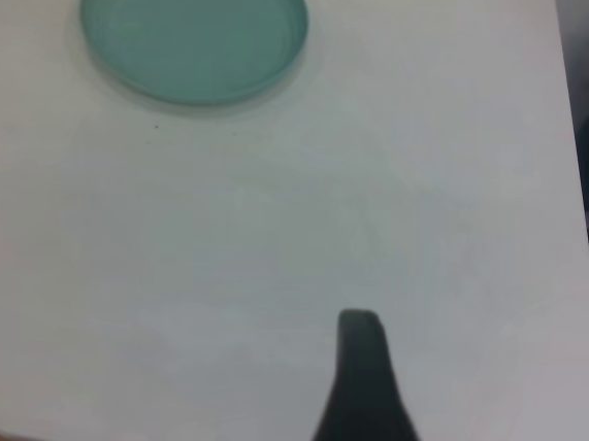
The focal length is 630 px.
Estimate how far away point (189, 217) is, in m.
0.479
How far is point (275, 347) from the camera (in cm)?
43.4
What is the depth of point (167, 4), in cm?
58.9
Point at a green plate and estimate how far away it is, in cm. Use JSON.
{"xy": [193, 24], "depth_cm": 57.9}
